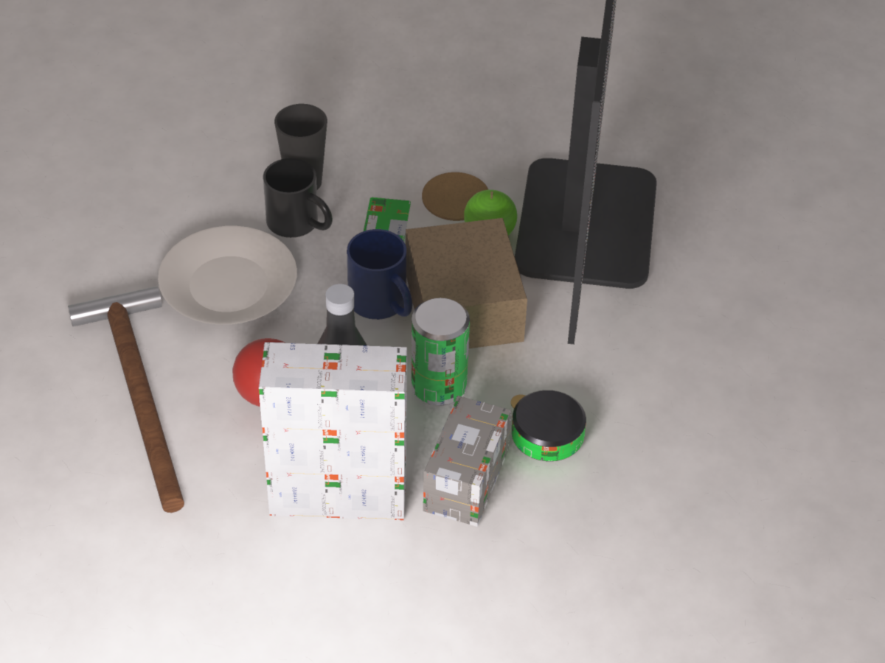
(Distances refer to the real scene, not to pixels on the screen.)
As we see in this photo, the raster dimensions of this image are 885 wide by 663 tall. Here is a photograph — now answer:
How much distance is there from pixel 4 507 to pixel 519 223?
750 millimetres

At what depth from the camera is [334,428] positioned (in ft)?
6.29

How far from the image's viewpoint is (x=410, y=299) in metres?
2.18

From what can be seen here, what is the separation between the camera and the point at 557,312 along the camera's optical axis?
88.70 inches

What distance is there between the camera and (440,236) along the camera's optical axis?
223.1 cm

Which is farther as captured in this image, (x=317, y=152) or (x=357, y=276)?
(x=317, y=152)

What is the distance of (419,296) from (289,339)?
168 millimetres

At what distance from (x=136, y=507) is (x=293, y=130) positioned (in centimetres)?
58.4

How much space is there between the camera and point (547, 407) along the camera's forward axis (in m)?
2.10

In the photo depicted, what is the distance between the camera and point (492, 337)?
7.224 feet

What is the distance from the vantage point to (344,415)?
1.90 m

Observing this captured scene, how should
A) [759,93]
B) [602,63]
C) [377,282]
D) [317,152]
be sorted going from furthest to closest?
[759,93]
[317,152]
[377,282]
[602,63]

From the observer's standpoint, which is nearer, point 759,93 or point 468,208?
point 468,208

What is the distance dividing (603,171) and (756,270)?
251 mm

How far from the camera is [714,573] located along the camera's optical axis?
1993mm

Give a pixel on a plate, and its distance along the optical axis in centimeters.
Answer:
(227, 275), 228.0 centimeters

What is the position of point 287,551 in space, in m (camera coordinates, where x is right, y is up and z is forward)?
(-0.170, -0.241, 2.002)

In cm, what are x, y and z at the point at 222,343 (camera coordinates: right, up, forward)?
(-26.6, -1.5, 220.7)
